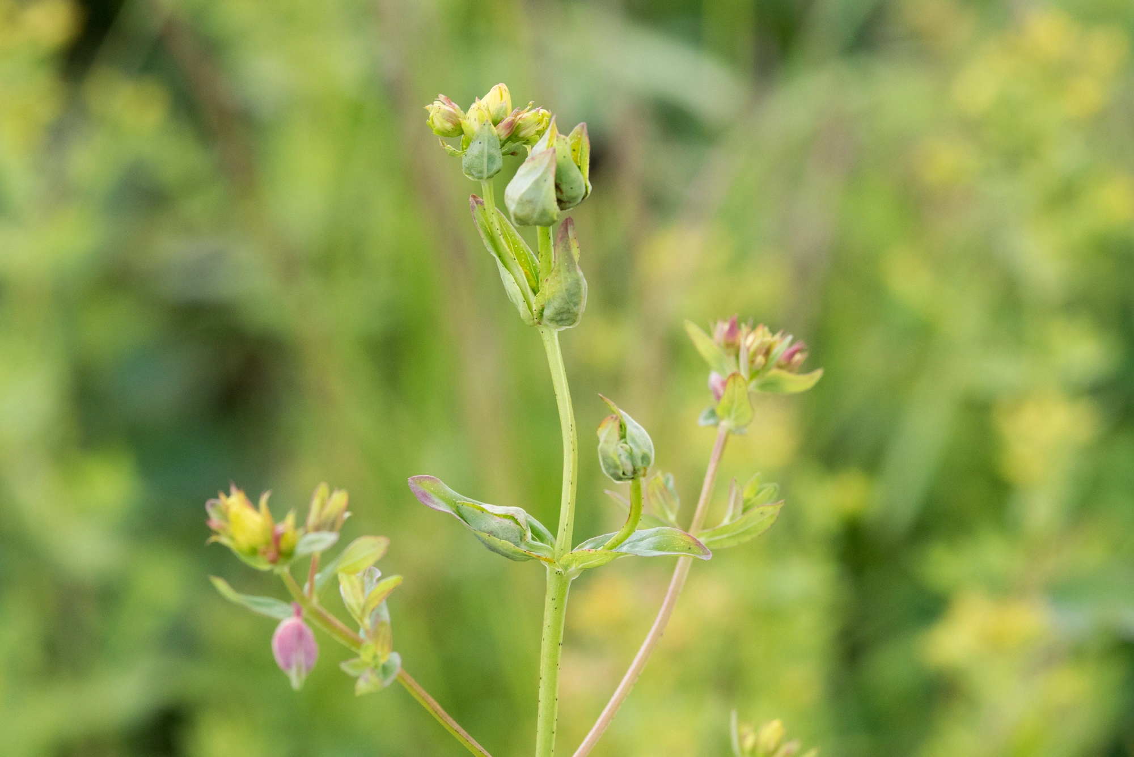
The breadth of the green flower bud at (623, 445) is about 0.7 cm.
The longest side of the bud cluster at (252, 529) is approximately 1.3 cm.
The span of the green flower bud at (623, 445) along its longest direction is 1.1 cm.
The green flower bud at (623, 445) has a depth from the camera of 20.8 cm.
